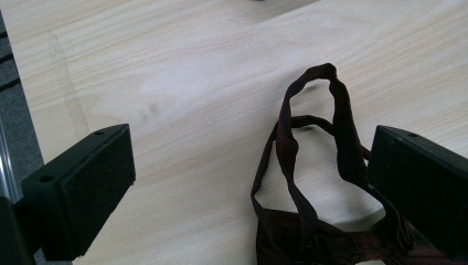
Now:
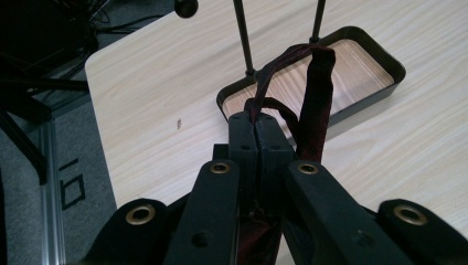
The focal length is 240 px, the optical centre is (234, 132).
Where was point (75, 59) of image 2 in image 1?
out of view
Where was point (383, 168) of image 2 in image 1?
[452, 33]
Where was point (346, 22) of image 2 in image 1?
out of view
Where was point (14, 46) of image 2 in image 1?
out of view
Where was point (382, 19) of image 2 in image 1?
out of view
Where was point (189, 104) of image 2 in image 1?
out of view
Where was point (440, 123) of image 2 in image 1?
out of view
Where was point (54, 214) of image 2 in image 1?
out of view
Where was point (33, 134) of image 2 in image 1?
out of view
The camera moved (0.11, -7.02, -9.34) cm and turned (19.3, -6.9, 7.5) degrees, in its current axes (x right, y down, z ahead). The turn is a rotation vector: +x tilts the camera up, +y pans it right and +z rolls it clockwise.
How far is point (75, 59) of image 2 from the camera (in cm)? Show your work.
In image 1: out of view, so can't triangulate
Depth: about 143.2 cm
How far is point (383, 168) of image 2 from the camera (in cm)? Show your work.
In image 1: (452, 33)
Lens distortion: small
With the camera's turn undone = (452, 33) rotated by (-19.3, 6.9, -7.5) degrees = (474, 84)
Shift in x = 474 - 383 = 91 px
Pixels from centre = 474 - 234 = 240 px
Depth = (focal length * move right - pixels from centre * move ahead) / shift = (240 * 0.11 - 240 * (-9.34)) / 91 = (26.4 - (-2241.6)) / 91 = 2268 / 91 = 24.9 cm
